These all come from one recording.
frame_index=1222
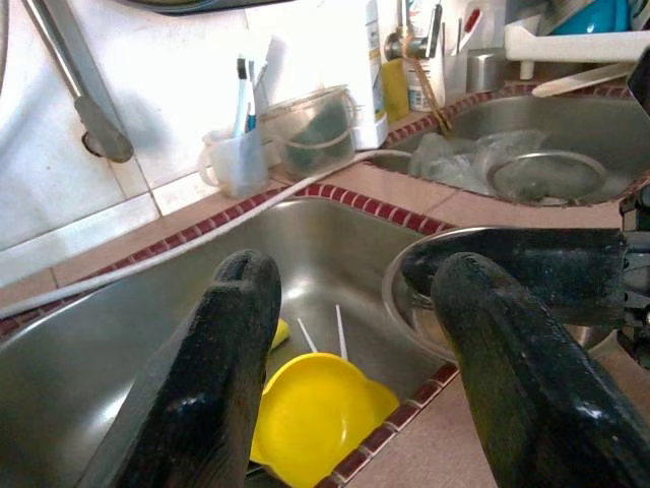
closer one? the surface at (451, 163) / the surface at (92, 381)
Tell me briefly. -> That would be the surface at (92, 381).
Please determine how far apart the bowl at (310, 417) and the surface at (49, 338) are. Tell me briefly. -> About 10.2 inches, straight-line.
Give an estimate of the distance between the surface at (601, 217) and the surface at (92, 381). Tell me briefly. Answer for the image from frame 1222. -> Close to 20.4 inches.
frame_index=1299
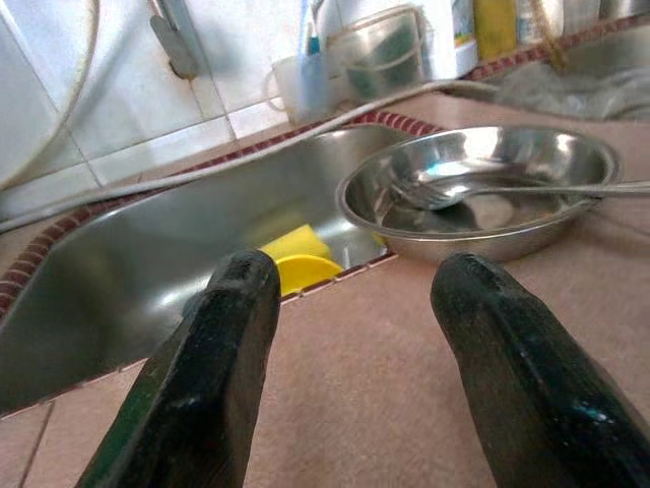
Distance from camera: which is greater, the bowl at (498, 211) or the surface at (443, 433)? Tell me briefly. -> I think the bowl at (498, 211).
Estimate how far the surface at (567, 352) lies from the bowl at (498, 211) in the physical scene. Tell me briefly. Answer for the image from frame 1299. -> Close to 7.4 inches.
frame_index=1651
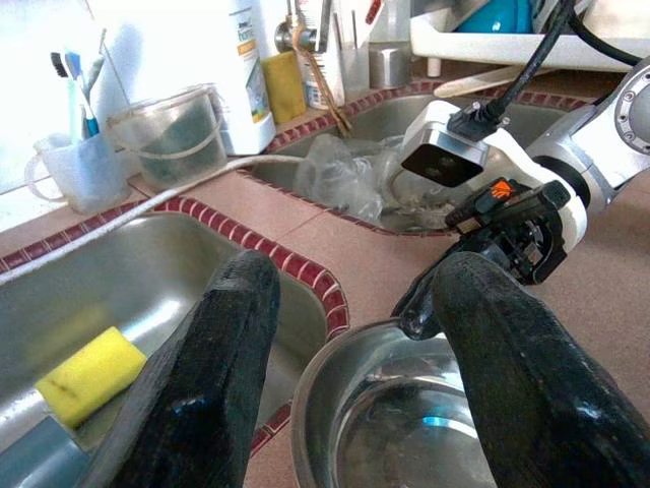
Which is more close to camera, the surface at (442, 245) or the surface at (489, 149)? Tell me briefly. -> The surface at (489, 149), I think.
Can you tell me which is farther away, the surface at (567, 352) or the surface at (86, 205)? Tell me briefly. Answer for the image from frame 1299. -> The more distant is the surface at (86, 205).
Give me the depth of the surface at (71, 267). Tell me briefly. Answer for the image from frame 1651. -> Maybe 16.5 inches.
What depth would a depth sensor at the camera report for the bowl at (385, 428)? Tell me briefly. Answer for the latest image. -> Close to 8.2 inches.
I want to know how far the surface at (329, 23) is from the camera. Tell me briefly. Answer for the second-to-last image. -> It's about 21.8 inches away.
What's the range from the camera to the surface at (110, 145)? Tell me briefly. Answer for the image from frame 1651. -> Approximately 17.4 inches.
